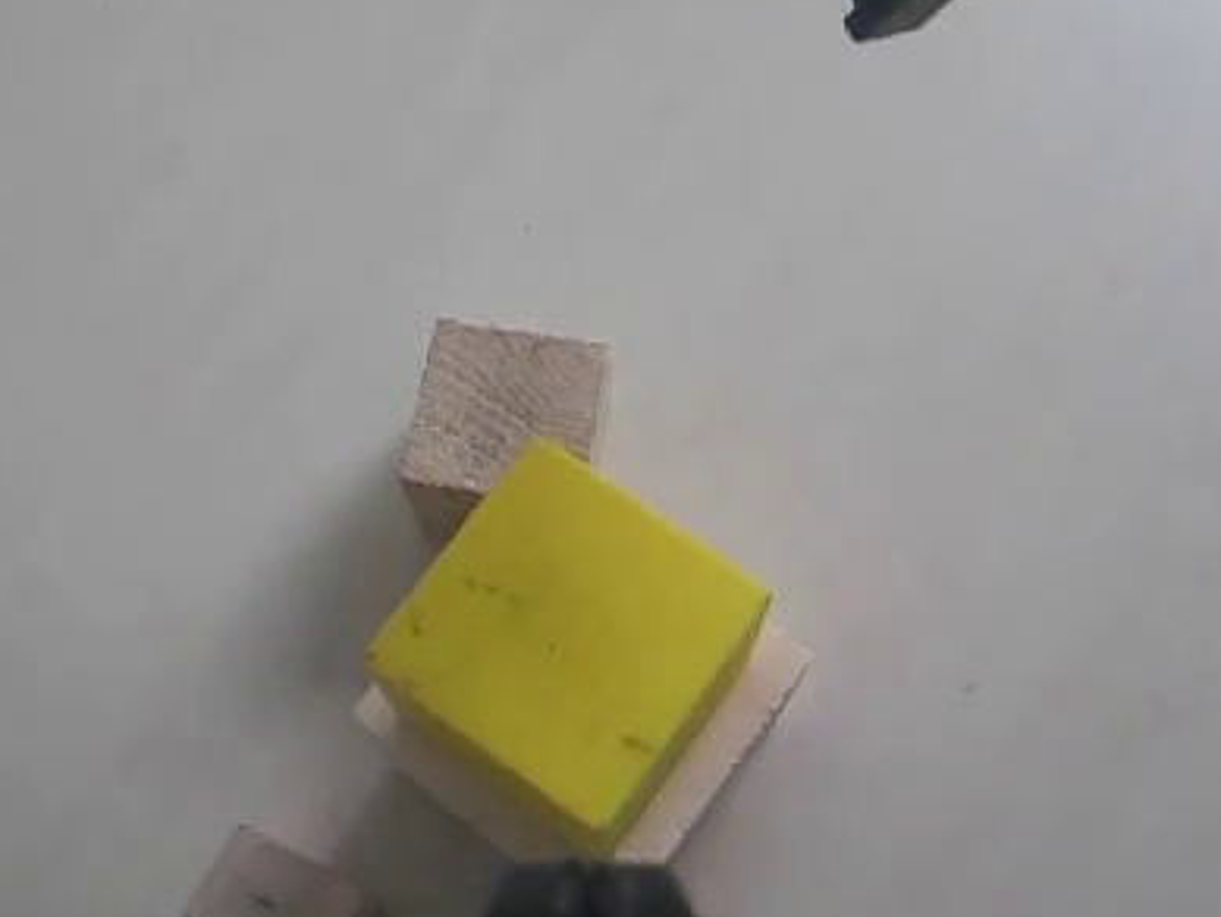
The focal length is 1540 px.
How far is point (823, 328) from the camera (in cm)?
47.5
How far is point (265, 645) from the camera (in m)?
0.448
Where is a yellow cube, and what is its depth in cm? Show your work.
Position in the image: (572, 639)
Opposite edges: (478, 768), (664, 519)
Size in the image = √((664 - 478)² + (768 - 519)²) = 311 px
Real size ≈ 6.2 cm
Distance = focal length · real size / size in the image = 1540 · 6.2 / 311 = 30.7 cm
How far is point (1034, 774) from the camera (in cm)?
43.6
